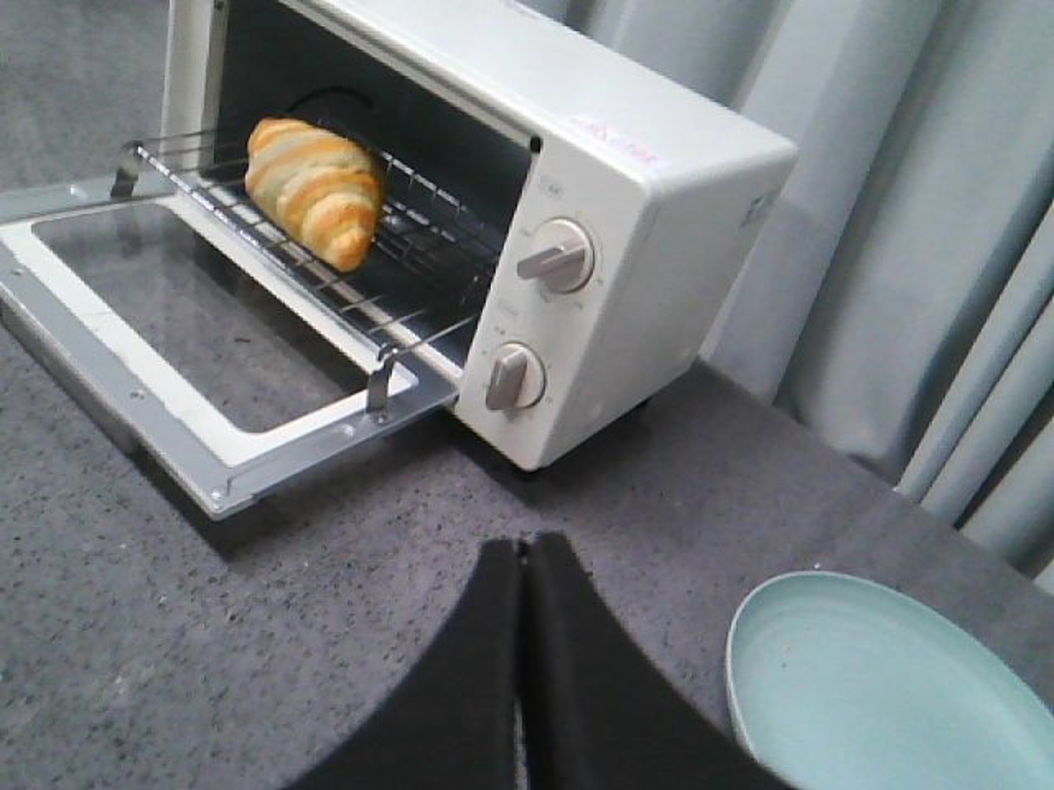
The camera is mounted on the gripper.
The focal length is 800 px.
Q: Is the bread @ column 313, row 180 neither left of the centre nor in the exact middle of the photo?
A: no
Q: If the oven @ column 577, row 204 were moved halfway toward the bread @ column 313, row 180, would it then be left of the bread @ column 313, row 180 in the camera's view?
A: no
